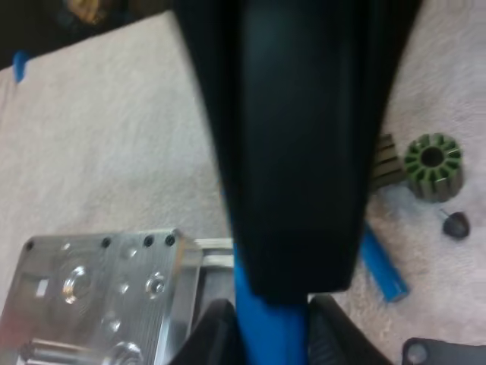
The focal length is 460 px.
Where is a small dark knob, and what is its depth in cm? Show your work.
Location: (456, 222)
Endpoints: (455, 212), (455, 239)
Apparent size = 239 - 212 = 27 px
Actual size: about 1.9 cm
Distance from the camera = focal length * actual size / apparent size = 460 * 1.9 / 27 = 32.4 cm
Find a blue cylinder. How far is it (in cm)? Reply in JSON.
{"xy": [266, 334], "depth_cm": 9.2}
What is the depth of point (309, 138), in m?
0.081
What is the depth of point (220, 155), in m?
0.087
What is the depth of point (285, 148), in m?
0.082
